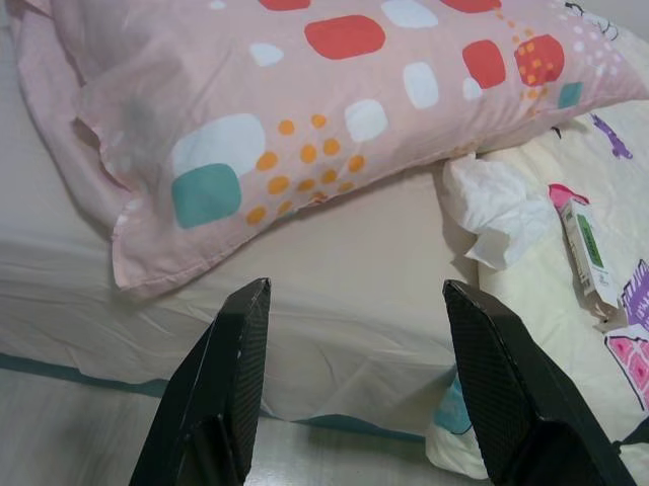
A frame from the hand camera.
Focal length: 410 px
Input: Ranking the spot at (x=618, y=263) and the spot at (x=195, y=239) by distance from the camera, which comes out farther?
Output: the spot at (x=618, y=263)
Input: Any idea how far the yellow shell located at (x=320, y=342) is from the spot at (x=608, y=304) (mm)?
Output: yellow shell not visible
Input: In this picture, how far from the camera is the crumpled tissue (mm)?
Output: 415 mm
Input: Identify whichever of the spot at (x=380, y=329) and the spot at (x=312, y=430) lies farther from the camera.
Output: the spot at (x=312, y=430)
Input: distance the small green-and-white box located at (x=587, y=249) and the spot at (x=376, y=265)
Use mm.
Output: 233 mm
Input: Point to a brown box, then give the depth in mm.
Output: not in this picture
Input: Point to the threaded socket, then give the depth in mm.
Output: threaded socket not visible
